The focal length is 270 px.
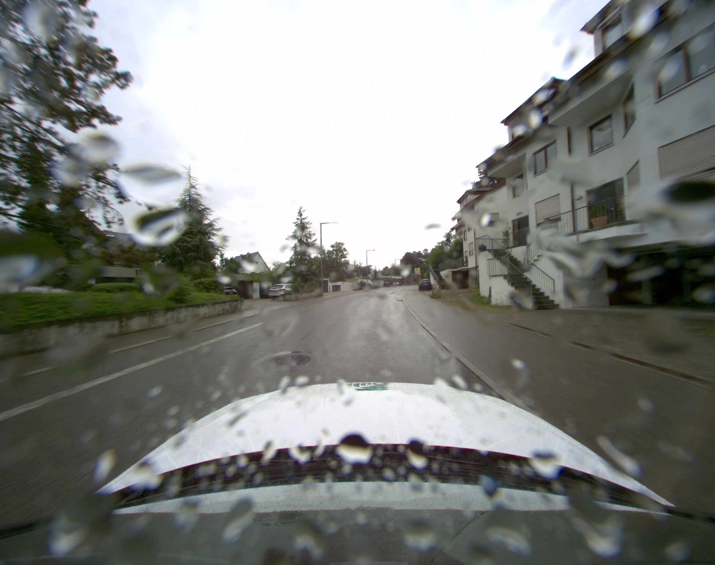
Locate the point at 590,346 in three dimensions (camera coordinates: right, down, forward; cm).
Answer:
(454, 128, 532)

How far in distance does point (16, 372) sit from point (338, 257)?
6271cm

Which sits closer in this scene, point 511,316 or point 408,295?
point 511,316

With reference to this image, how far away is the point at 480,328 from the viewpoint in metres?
7.95

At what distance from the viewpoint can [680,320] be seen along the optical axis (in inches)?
276

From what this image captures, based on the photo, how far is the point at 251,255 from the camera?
55008 mm

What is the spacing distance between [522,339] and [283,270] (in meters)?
28.5

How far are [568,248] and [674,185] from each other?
3.75 metres

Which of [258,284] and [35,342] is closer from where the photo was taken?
[35,342]

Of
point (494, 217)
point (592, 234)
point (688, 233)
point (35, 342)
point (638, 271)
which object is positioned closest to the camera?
point (35, 342)

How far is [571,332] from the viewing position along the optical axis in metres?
6.62

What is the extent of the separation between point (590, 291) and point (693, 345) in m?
8.37

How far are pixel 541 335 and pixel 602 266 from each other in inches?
352

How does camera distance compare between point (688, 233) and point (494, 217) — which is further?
point (494, 217)

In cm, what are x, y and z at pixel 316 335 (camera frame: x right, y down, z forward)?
(-138, 162, 804)

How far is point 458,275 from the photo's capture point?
3396 cm

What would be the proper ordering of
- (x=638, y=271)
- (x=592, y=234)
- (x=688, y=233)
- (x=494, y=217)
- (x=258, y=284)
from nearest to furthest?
(x=688, y=233), (x=592, y=234), (x=638, y=271), (x=494, y=217), (x=258, y=284)

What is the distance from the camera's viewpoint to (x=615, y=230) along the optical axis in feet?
30.5

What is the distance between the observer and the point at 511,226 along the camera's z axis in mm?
18404

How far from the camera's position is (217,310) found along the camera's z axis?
12.4m

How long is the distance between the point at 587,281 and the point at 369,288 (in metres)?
45.7

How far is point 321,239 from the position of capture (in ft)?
99.5

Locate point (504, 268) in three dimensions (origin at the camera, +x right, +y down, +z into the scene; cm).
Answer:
(828, -72, 1564)
